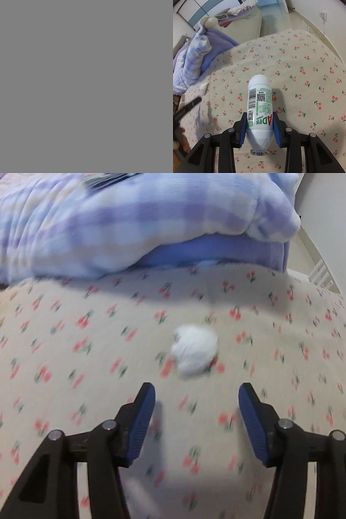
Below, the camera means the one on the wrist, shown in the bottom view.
<question>Does the crumpled white tissue wad located at column 195, row 348 fit in 8 cm of space side to side? Answer yes or no.</question>
<answer>yes</answer>
<question>Quick one: depth of the crumpled white tissue wad located at column 195, row 348?</question>
<answer>approx. 14.7 cm</answer>
<question>how far is the bunched lilac plaid blanket located at column 111, row 221 from the cherry-print bedsheet located at column 48, row 393 in real life</question>
<answer>approx. 15.3 cm</answer>
